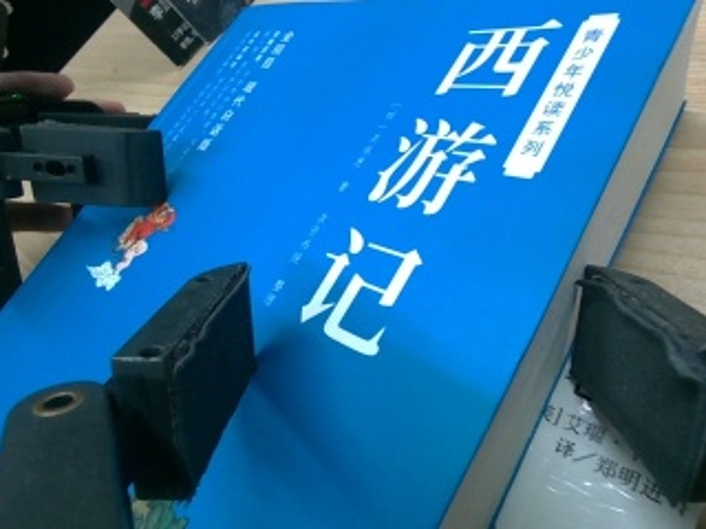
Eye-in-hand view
distance from the surface at column 592, row 217 to the surface at column 594, row 111 is roughly 2.1 cm
Out of the surface at column 594, row 111 and the surface at column 124, row 320, closest to the camera is the surface at column 594, row 111.
The surface at column 685, row 267 sits 11.0 cm from the camera.
Relative to the camera, the surface at column 592, row 217 sits at a depth of 7.3 cm.
Looking through the camera, the surface at column 455, row 459 is about 6.4 cm away.
